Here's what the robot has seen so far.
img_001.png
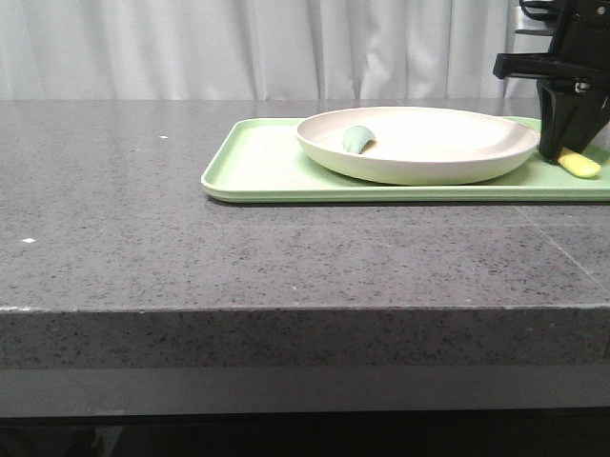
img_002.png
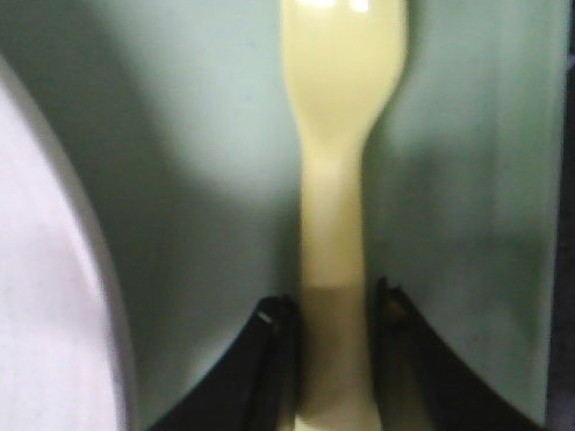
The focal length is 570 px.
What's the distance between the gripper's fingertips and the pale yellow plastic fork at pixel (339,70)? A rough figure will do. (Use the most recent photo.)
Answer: Around 2 inches.
